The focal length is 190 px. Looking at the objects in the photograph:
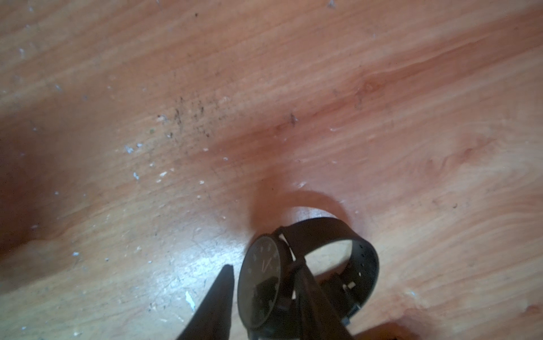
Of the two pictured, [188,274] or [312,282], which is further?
[188,274]

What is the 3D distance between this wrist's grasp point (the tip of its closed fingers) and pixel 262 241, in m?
0.01

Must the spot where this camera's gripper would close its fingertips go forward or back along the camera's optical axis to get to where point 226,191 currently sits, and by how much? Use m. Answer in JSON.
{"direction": "forward", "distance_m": 0.019}

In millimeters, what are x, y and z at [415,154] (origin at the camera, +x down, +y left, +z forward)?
(-6, -89, 113)

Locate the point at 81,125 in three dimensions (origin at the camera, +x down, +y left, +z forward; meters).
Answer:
(-0.021, 0.103, 0.106)

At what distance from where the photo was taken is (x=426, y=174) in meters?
0.12

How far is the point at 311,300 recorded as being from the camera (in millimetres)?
71

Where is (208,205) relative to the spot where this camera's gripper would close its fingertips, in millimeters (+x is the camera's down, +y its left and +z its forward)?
(-28, 35, 20)

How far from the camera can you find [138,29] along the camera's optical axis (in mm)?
99

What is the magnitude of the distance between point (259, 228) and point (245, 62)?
9.0cm

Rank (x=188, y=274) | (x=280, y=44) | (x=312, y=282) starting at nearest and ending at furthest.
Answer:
(x=312, y=282) < (x=280, y=44) < (x=188, y=274)

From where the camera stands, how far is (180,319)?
0.13m

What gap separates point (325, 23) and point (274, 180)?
8.4 centimetres

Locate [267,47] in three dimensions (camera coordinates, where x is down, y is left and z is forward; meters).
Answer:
(-0.059, -0.001, 0.102)

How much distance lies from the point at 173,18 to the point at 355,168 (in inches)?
4.96

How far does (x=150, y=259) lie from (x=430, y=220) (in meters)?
0.18

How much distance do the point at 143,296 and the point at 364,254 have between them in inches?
5.55

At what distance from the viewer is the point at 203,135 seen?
0.11 metres

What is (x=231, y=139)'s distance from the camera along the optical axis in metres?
0.11

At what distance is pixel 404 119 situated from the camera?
0.11m

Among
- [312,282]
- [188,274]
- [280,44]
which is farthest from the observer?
[188,274]

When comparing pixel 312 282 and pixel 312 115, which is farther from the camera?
pixel 312 115

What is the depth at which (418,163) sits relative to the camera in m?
0.11

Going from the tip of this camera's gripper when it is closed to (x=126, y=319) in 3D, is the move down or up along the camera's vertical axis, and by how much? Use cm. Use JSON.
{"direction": "down", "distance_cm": 4.5}

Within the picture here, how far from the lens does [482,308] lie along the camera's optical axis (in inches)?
5.16

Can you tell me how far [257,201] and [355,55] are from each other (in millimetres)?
94

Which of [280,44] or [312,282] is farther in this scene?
[280,44]
